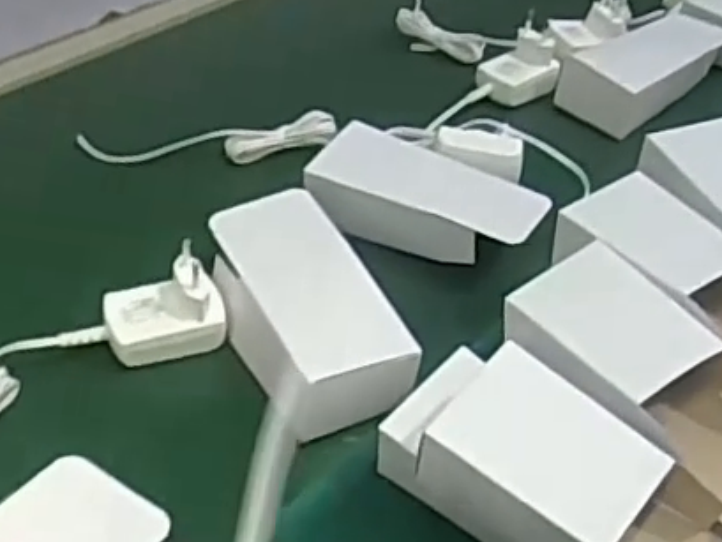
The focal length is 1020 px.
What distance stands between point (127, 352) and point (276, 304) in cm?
8.2

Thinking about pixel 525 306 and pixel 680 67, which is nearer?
pixel 525 306

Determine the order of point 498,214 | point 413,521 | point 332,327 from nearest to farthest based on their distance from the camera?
point 413,521 → point 332,327 → point 498,214

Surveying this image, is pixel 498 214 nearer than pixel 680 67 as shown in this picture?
Yes

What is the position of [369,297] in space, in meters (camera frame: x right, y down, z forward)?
(0.005, 0.014, 0.540)

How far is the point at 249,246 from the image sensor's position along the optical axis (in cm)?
56.6

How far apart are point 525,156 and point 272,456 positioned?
0.41 meters

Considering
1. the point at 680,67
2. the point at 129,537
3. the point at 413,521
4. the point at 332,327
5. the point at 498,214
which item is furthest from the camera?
the point at 680,67

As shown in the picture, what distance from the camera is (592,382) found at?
0.45 m

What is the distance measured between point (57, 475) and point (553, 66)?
1.648ft

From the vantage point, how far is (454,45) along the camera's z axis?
83.0cm

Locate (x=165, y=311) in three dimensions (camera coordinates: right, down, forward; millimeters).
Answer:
(-104, 22, 549)

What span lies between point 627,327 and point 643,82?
33.3 centimetres

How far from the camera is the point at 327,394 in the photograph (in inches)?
20.28

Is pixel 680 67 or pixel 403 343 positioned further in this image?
pixel 680 67

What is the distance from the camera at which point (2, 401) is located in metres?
0.52

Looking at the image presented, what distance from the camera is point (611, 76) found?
760 millimetres

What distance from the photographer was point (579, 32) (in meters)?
0.82

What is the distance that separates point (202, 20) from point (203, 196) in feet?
0.73

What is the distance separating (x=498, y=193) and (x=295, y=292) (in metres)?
0.15

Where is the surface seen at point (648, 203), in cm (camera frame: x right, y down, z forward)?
(15.5, -3.6, 54.5)

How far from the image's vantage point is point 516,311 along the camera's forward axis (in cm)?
48.4

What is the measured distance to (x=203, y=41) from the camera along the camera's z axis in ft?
2.81
